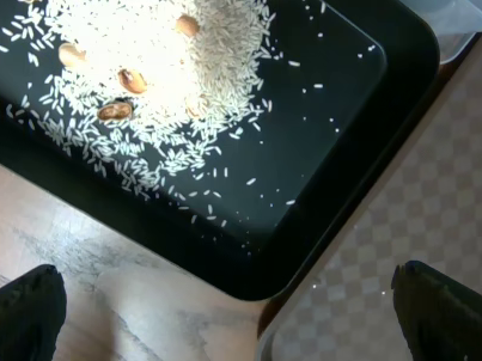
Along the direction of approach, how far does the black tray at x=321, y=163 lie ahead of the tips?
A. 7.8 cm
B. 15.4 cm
B. 15.4 cm
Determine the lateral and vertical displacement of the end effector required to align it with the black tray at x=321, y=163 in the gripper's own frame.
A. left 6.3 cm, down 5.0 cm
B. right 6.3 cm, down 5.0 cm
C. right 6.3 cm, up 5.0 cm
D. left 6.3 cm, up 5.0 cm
B. right 6.3 cm, down 5.0 cm
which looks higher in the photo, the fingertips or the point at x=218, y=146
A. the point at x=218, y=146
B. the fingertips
A. the point at x=218, y=146
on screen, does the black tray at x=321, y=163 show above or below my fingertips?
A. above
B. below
A. above
